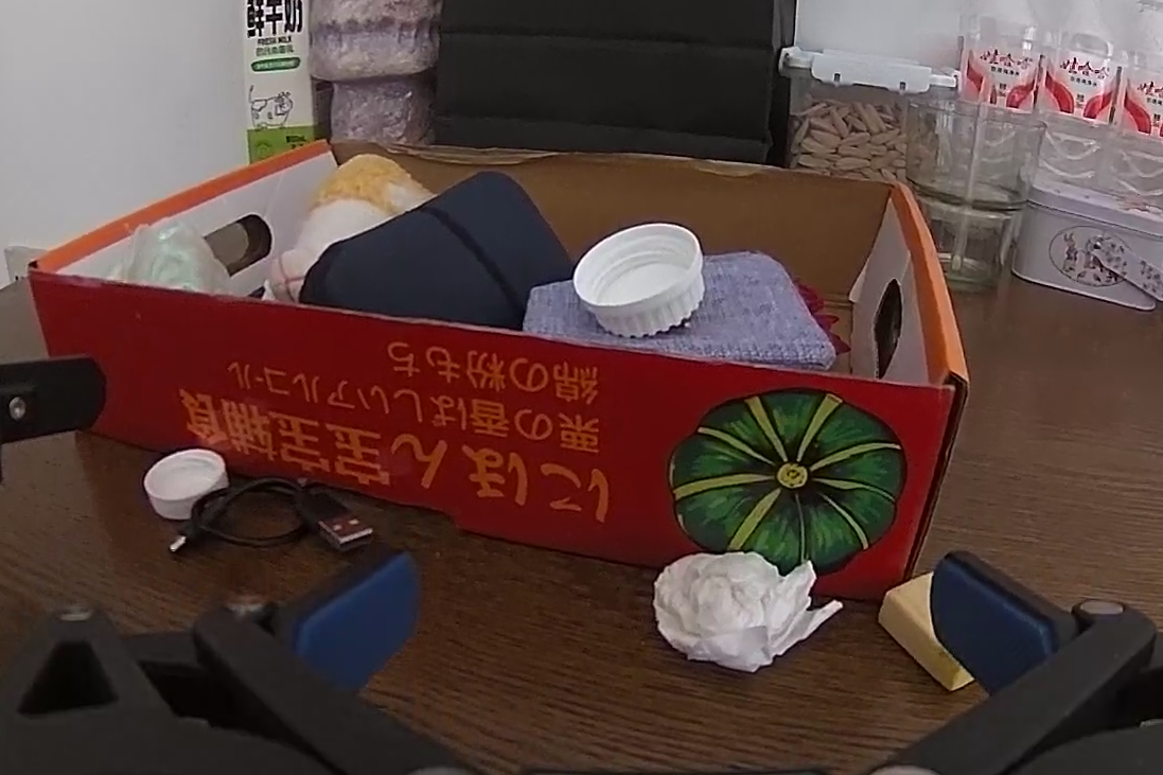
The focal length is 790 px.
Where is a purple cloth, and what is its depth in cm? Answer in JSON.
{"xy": [755, 319], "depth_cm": 26.2}
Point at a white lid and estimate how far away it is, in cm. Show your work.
Location: (642, 277)
Edge pixels: (581, 301), (702, 261)
Apparent span = sqrt((702 - 581)^2 + (301 - 261)^2) = 127 px
Physical span ≈ 4.0 cm
Depth = focal length * physical span / apparent span = 790 * 4.0 / 127 = 24.9 cm
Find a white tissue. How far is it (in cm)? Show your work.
Location: (730, 612)
Edge pixels: (655, 612), (836, 612)
Apparent span = 836 - 655 = 181 px
Physical span ≈ 4.6 cm
Depth = focal length * physical span / apparent span = 790 * 4.6 / 181 = 20.1 cm
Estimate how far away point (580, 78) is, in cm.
52.7
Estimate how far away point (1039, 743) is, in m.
0.061
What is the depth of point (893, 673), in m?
0.189
